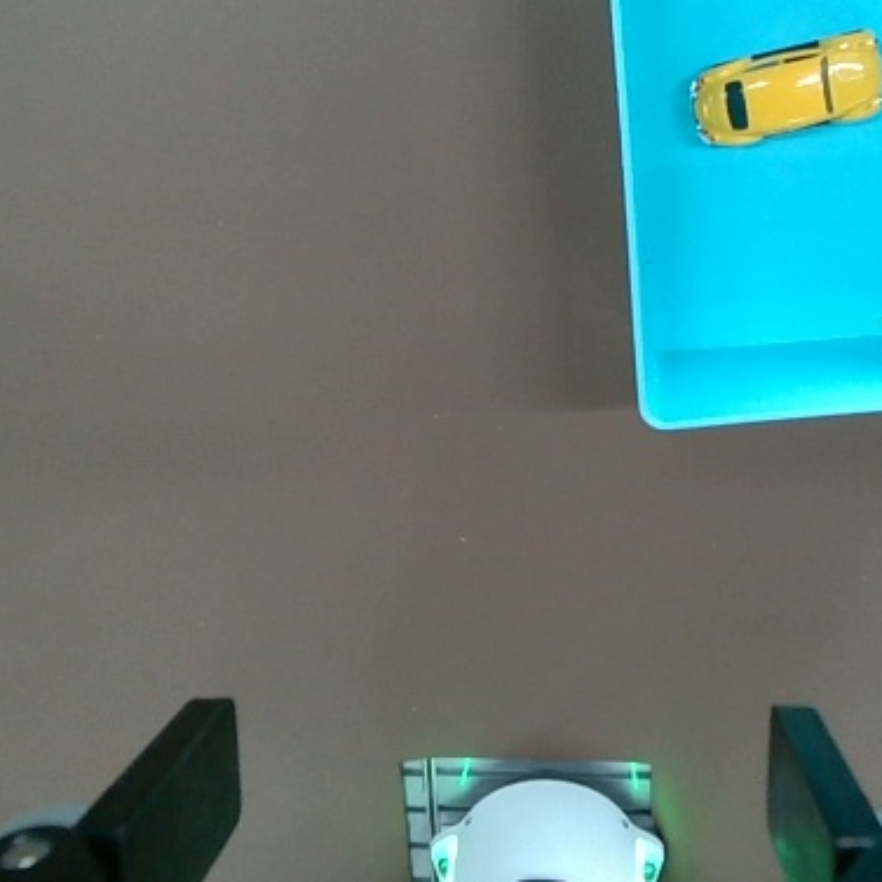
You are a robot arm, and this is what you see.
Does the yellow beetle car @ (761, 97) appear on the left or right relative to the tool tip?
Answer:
right
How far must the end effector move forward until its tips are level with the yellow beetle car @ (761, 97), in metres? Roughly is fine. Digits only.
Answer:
0.35
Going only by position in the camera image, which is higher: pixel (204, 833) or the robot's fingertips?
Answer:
the robot's fingertips
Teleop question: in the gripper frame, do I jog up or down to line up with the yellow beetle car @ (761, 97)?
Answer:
up
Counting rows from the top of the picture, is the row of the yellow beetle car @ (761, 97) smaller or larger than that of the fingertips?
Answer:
smaller
